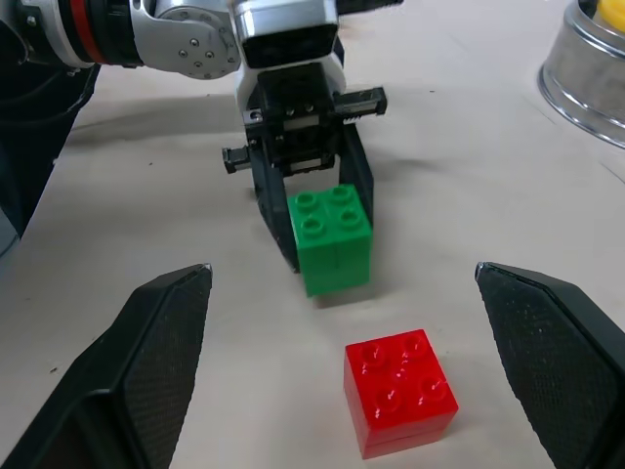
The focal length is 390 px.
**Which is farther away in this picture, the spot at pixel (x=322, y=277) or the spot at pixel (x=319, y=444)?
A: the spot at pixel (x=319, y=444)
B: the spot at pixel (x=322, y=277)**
B: the spot at pixel (x=322, y=277)

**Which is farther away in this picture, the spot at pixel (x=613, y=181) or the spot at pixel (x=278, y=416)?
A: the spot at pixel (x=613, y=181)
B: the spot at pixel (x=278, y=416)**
A: the spot at pixel (x=613, y=181)

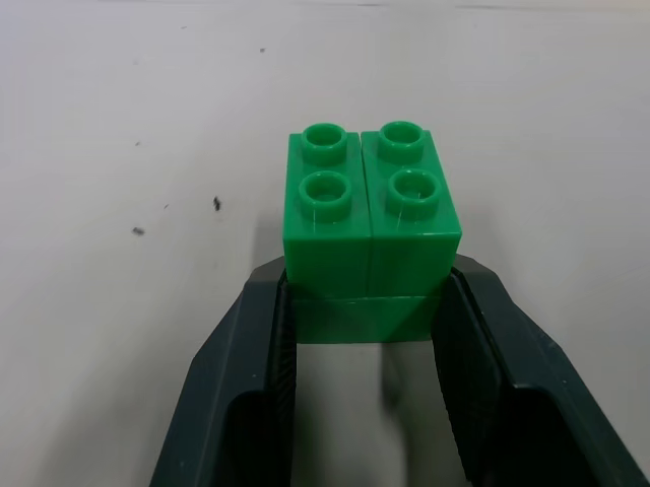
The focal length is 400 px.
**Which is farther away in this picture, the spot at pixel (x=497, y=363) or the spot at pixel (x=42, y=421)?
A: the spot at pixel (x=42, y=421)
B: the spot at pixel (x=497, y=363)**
A: the spot at pixel (x=42, y=421)

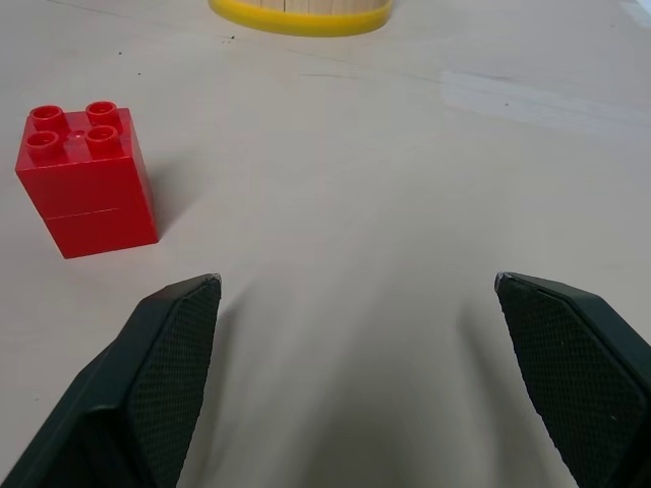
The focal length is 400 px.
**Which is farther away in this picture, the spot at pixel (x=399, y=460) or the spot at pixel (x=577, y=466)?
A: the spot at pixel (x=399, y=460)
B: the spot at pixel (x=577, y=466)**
A: the spot at pixel (x=399, y=460)

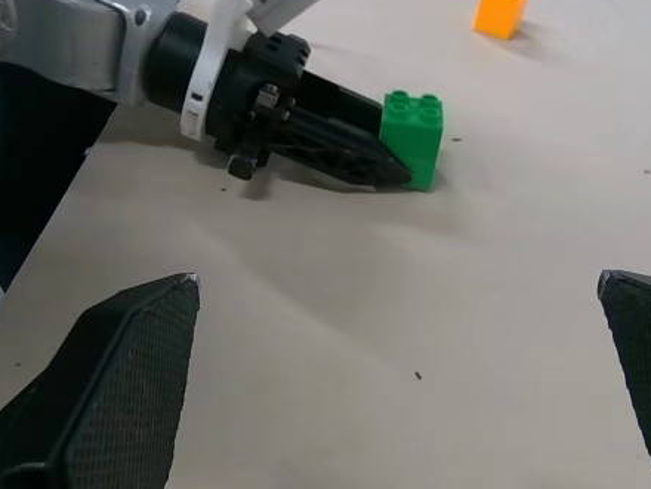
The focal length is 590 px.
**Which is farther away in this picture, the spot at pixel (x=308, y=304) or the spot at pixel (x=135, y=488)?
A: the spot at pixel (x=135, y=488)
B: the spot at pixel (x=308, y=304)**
B: the spot at pixel (x=308, y=304)

